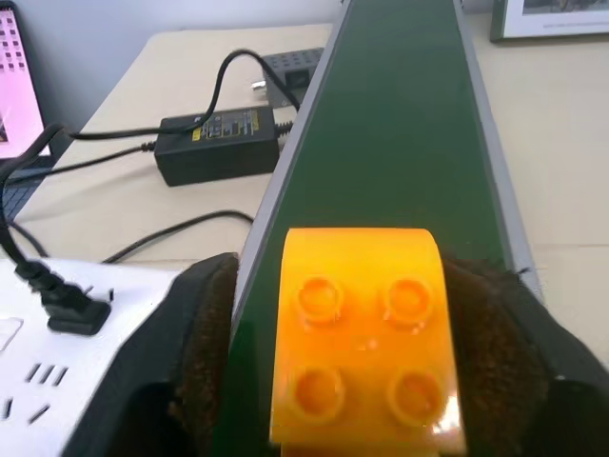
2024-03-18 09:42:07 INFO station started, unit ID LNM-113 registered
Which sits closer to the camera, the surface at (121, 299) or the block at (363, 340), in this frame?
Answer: the block at (363, 340)
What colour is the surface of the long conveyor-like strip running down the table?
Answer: Dark green
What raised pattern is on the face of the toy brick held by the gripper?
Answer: It has four round studs arranged in two rows of two.
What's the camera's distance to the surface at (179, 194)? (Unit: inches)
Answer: ~11.8 inches
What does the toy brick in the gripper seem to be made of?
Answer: Shiny plastic
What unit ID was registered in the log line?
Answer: The registered unit ID was LNM-113.
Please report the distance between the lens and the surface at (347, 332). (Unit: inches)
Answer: ~3.0 inches
